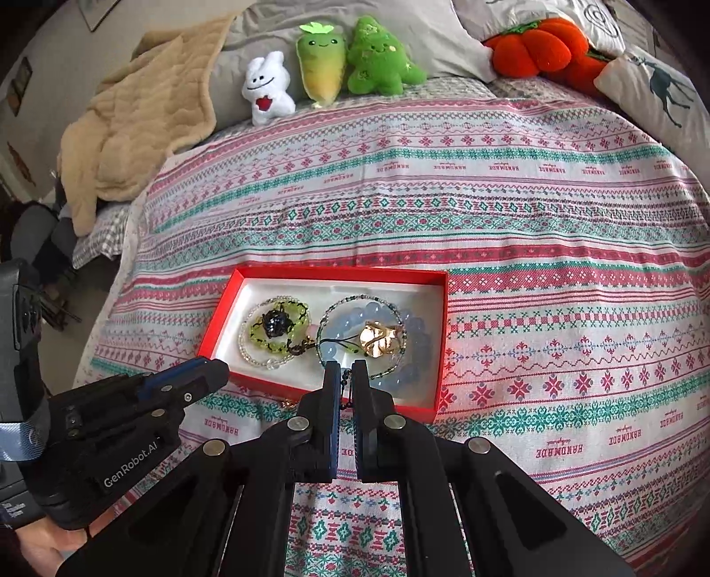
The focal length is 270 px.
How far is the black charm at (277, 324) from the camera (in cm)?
21.2
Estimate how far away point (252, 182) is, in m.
0.389
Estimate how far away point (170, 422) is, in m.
0.095
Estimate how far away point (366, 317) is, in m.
0.192
